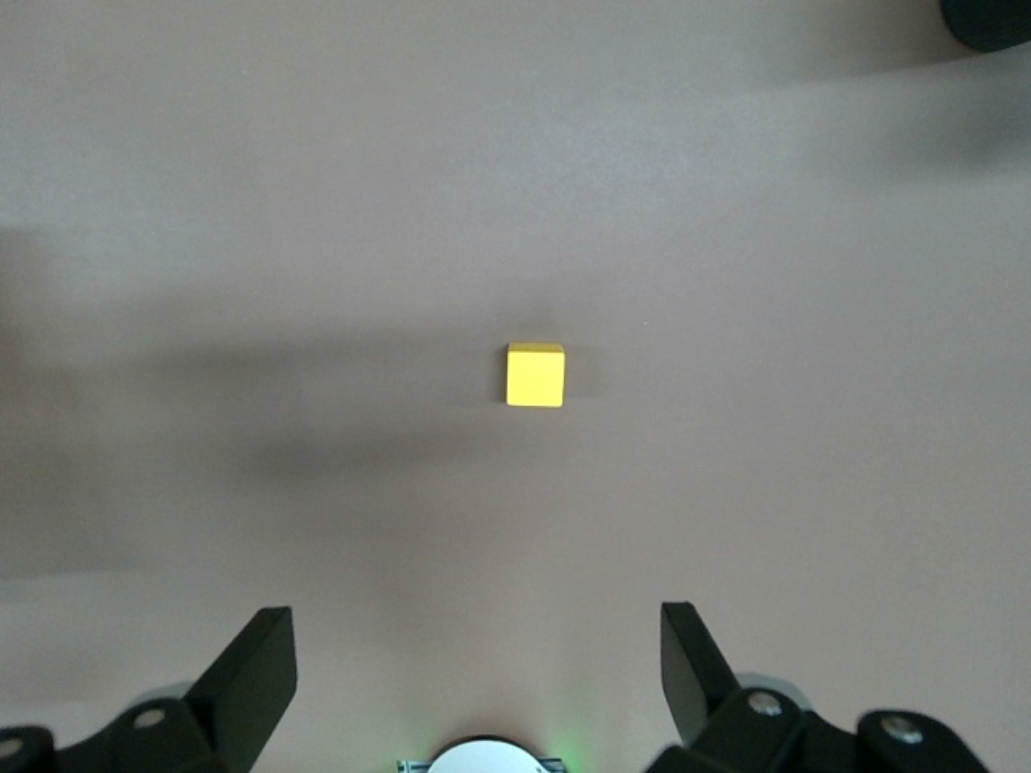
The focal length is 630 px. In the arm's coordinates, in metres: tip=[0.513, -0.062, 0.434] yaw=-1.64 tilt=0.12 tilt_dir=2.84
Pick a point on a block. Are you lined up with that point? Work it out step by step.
Block: at (535, 376)
Spot straight below the gripper: (514, 354)
Error right in the picture ≈ 0.018 m
Error up in the picture ≈ -0.019 m
Picture right, in the arm's axes = (cos(yaw), sin(yaw)) = (cos(-1.64), sin(-1.64)) = (-0.069, -0.998)
Picture up, in the arm's axes = (-sin(yaw), cos(yaw)) = (0.998, -0.069)
Move = error right · picture right + error up · picture up = 0.018 · (-0.069, -0.998) + (-0.019) · (0.998, -0.069) = (-0.020, -0.017) m
Goal = tip + move = (0.513, -0.062) + (-0.020, -0.017) = (0.493, -0.079) m
Distance to move = √((-0.020)² + (-0.017)²) = 0.026 m
Lined up (within 0.02 m)? 0.026 ≥ 0.02, so no
